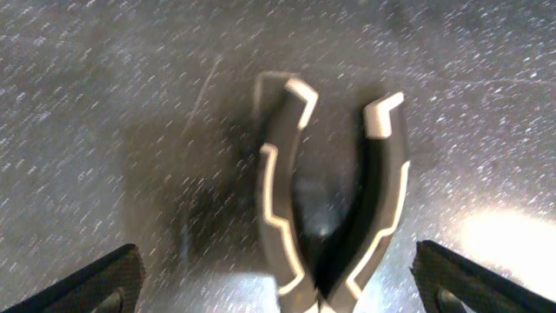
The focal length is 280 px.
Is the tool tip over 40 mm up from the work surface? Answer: no
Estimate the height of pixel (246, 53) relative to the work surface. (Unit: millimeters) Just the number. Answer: 0
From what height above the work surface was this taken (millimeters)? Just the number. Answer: 115
